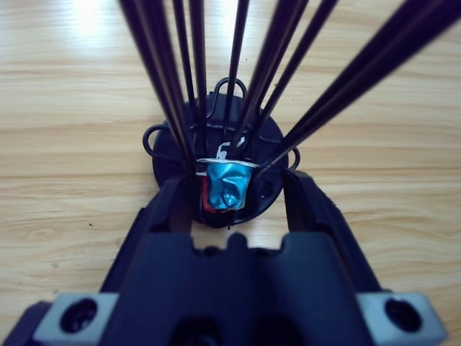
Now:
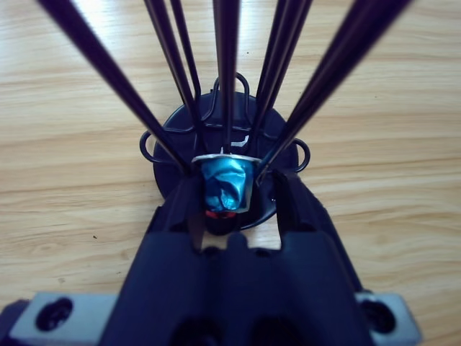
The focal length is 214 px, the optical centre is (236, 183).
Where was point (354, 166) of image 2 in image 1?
[339, 170]
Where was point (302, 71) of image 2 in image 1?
[296, 80]
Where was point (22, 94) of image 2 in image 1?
[25, 82]
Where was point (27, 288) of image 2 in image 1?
[20, 272]
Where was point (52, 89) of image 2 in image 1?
[55, 79]
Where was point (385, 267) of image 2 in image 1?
hidden
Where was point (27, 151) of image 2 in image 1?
[28, 139]
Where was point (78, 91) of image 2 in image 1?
[81, 84]
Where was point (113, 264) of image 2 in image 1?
[107, 252]
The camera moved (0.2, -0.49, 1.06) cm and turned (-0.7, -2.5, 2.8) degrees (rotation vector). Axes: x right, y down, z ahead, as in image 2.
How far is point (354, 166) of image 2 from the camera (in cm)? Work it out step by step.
Match in image 1: (339, 170)
Lens distortion: small
Corrected for the turn = (339, 170) rotated by (0.7, 2.5, -2.8) degrees = (350, 162)
Parallax in x = 350 - 354 = -4 px, too small to triangulate
Depth by eye: about 18.2 cm
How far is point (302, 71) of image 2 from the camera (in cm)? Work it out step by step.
Match in image 1: (296, 80)
Lens distortion: small
Corrected for the turn = (296, 80) rotated by (0.7, 2.5, -2.8) degrees = (301, 72)
Parallax in x = 301 - 302 = -1 px, too small to triangulate
Depth by eye: about 19.2 cm
